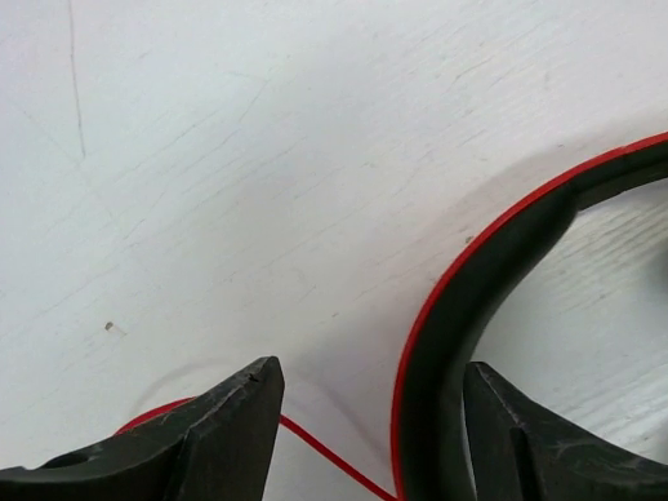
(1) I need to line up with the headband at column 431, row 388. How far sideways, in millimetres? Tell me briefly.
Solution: Approximately 20 mm right.
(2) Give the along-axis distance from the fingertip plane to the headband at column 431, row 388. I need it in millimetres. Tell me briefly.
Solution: 8 mm along the approach axis.
